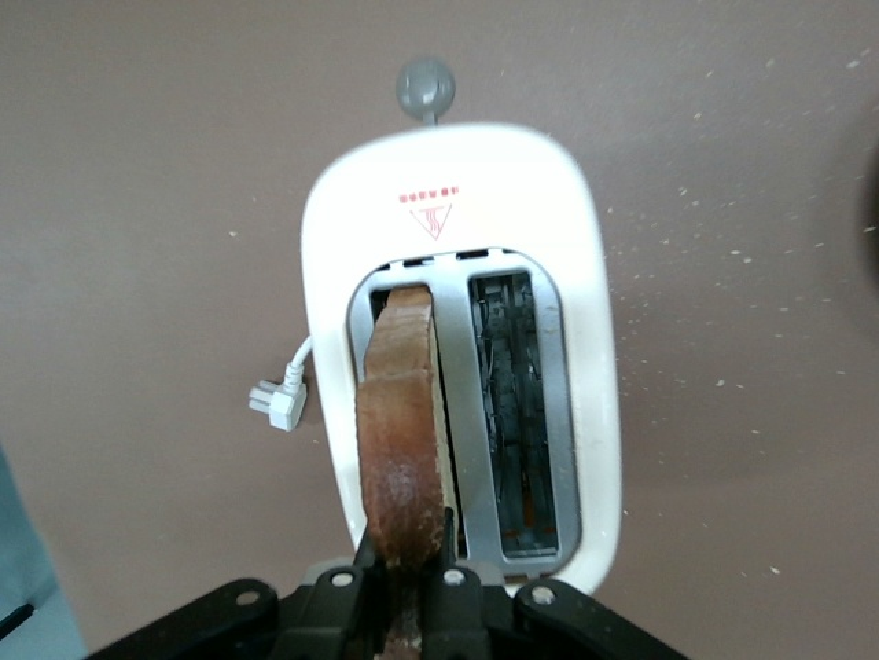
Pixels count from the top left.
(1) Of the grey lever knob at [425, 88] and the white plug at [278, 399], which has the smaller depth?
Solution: Going with the grey lever knob.
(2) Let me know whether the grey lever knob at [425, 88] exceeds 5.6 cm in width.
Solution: no
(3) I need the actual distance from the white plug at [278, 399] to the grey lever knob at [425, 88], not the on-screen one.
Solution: Looks like 24.5 cm.
